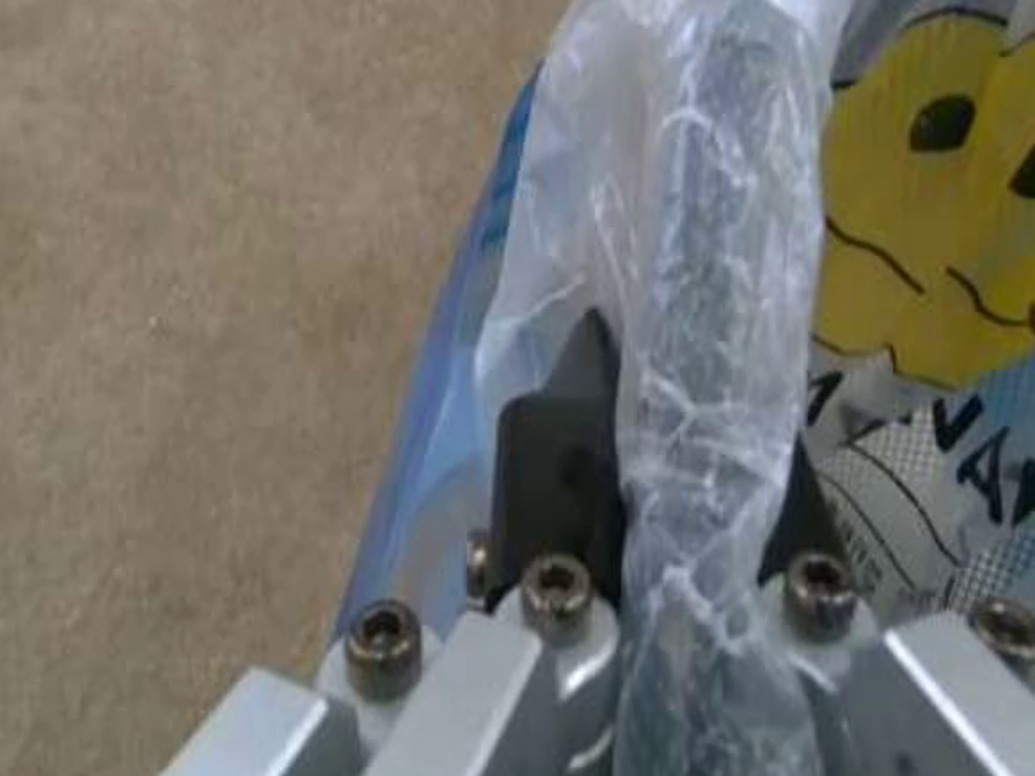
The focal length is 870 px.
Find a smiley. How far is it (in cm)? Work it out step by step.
Pixel: (1005, 190)
Endpoints: (1000, 365), (1014, 45)
Size in the image = √((1014 - 1000)² + (365 - 45)²) = 320 px
Actual size ≈ 6.8 cm
Depth = focal length × actual size / size in the image = 870 × 6.8 / 320 = 18.5 cm
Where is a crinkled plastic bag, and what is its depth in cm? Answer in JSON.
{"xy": [963, 61], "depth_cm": 17.5}
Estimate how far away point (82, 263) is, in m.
0.51
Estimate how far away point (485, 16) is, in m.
0.66
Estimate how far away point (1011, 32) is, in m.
0.17
